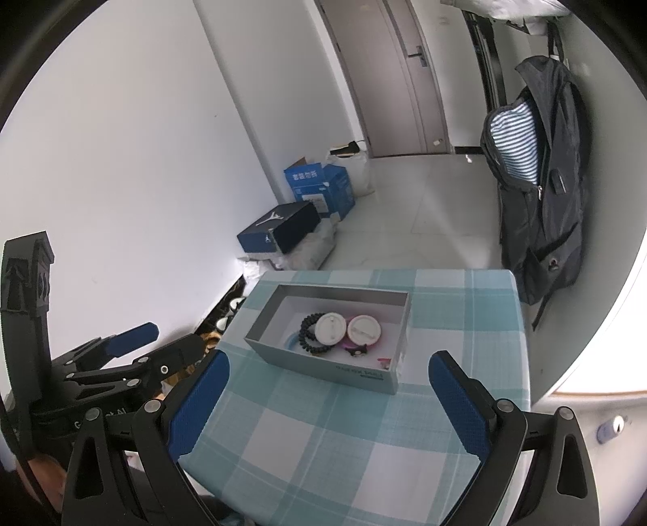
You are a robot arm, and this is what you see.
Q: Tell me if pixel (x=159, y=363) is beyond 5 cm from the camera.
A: yes
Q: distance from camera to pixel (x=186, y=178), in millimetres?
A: about 887 mm
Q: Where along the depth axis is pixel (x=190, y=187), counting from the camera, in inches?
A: about 36.1 in
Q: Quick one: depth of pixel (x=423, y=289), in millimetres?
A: about 337 mm
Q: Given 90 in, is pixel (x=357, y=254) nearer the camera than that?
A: yes
